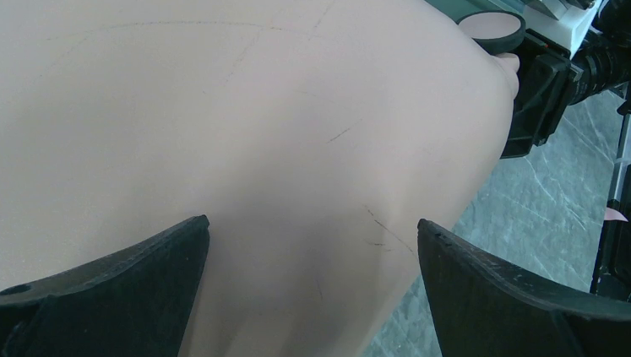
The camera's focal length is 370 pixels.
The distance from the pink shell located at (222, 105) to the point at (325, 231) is 8.1 cm.
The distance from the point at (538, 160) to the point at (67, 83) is 55.5 cm.
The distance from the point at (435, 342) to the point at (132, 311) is 37.4 cm.
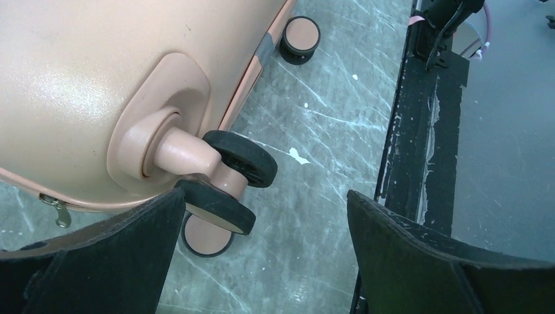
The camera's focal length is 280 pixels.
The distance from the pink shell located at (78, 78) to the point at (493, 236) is 52.8 cm.
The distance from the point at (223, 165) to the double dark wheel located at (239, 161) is 1.0 cm.
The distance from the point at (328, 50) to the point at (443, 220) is 31.6 cm.
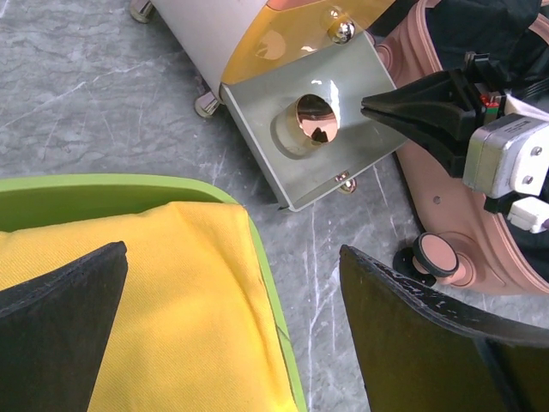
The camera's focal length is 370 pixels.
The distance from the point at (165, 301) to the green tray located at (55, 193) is 10.1 cm.
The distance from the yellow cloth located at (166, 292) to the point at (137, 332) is 3.1 cm.
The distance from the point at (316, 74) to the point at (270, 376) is 33.8 cm.
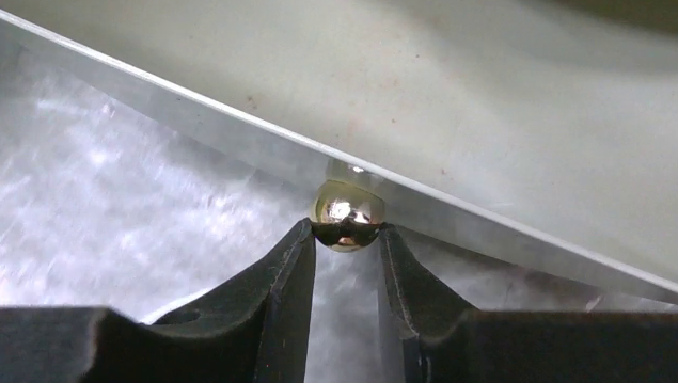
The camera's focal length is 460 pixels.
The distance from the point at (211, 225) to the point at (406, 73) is 10.1 cm.
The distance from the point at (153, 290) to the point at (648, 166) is 18.5 cm.
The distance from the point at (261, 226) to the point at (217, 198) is 2.1 cm.
